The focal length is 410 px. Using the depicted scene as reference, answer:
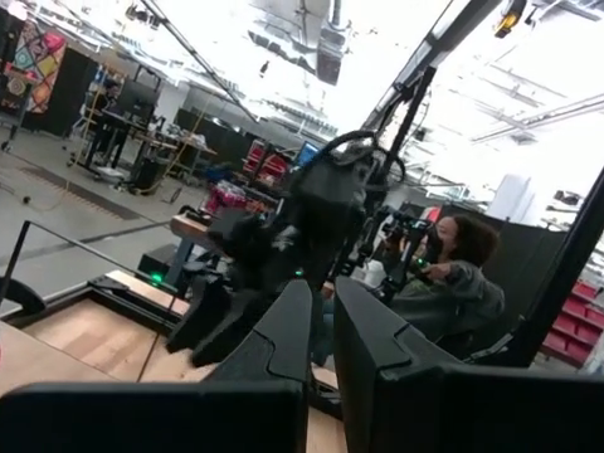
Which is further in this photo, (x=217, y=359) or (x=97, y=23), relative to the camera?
(x=97, y=23)

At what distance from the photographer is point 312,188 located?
1.240 feet

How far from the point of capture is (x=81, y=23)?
17.051 feet

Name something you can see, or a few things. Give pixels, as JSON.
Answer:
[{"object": "person", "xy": [456, 272]}]

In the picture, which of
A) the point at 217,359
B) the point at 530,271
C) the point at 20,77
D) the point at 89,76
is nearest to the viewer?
the point at 217,359

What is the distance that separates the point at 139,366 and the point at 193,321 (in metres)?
0.293

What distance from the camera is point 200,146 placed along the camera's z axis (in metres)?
5.492

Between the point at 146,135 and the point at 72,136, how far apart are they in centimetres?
114.9

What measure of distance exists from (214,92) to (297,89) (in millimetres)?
1114

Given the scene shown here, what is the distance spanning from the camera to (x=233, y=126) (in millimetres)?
5462

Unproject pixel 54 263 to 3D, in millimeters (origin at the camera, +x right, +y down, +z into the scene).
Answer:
(-1835, 275, 2893)

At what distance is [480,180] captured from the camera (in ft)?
16.774

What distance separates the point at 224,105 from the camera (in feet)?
17.764

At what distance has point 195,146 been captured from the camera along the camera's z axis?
18.129 feet

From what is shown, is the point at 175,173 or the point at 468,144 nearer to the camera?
the point at 468,144

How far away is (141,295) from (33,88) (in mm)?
5580

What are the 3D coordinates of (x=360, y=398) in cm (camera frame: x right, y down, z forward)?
(1.0, 3.0, 7.3)

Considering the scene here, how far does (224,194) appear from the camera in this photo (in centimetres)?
202.8
